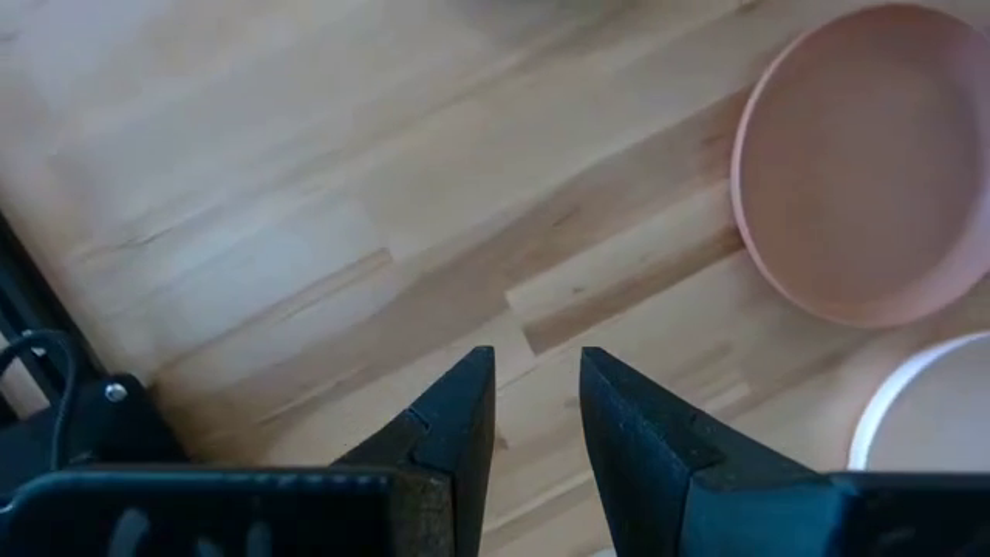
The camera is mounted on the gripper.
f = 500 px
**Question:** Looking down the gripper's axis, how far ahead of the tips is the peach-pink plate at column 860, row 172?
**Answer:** ~22.3 cm

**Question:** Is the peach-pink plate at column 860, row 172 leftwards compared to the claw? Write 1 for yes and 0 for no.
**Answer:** 0

